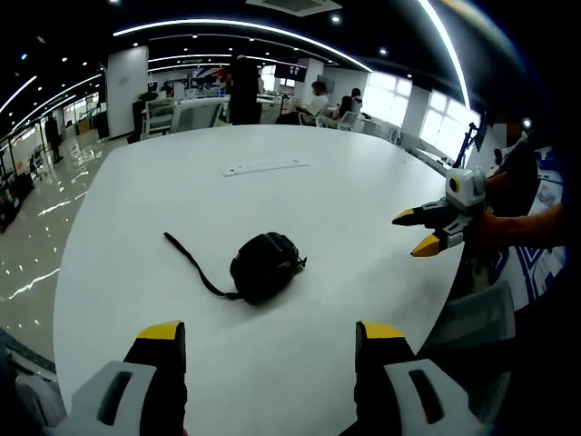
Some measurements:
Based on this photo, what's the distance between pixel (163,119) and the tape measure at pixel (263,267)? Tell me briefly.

Approximately 150.0 inches.

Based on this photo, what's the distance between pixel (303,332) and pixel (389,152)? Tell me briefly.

Approximately 52.0 inches.

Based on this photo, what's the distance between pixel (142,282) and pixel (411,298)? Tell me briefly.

Approximately 18.0 inches.

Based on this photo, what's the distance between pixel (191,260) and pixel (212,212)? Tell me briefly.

Approximately 5.1 inches.

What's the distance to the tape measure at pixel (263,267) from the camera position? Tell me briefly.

Roughly 8.5 inches from the viewpoint.

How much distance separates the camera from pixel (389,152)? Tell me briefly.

42.8 inches from the camera.

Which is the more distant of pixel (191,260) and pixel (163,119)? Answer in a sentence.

It's pixel (163,119).

